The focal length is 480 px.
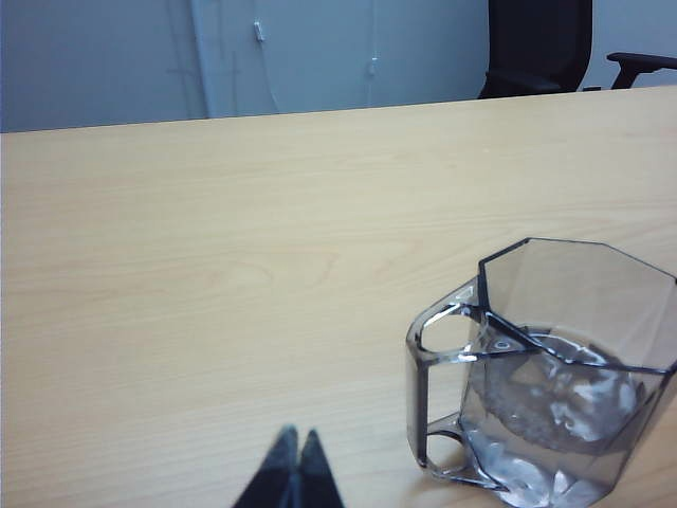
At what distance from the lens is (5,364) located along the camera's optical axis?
0.956 ft

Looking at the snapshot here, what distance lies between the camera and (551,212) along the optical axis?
0.448m

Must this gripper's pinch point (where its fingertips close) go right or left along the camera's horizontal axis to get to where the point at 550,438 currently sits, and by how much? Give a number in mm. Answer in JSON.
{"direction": "right", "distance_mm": 84}

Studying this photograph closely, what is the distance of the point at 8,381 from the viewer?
0.280 m

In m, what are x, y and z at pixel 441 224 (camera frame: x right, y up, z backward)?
(0.084, 0.027, -0.428)

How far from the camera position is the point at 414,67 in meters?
1.847

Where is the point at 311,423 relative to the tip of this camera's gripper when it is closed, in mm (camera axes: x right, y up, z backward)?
(-10, -52, -161)

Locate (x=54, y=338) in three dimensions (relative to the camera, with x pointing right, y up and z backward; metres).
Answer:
(-0.189, -0.053, -0.311)

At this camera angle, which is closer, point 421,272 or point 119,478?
point 119,478

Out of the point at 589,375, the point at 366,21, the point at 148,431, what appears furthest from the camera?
the point at 366,21

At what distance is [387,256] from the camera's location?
38.6 centimetres

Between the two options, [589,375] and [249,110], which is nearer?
[589,375]

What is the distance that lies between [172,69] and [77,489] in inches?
66.86

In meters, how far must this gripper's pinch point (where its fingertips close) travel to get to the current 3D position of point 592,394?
0.110

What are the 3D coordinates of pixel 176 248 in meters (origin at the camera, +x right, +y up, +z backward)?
(-0.142, 0.006, -0.398)

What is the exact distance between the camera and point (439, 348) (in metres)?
0.302

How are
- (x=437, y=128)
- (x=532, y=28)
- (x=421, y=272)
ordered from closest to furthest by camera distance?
1. (x=421, y=272)
2. (x=437, y=128)
3. (x=532, y=28)

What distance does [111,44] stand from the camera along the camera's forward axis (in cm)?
158.4

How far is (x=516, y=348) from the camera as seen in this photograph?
0.525ft

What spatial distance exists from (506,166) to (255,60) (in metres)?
1.422

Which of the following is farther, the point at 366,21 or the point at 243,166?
the point at 366,21

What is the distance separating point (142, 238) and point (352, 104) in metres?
1.582

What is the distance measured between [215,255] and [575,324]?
0.272 m

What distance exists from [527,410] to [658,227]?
1.104ft

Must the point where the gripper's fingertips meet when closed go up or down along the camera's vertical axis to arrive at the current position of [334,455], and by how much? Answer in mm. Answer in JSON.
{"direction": "down", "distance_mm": 62}

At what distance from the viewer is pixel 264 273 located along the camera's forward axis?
36.8 cm

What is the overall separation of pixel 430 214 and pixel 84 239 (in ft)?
0.994
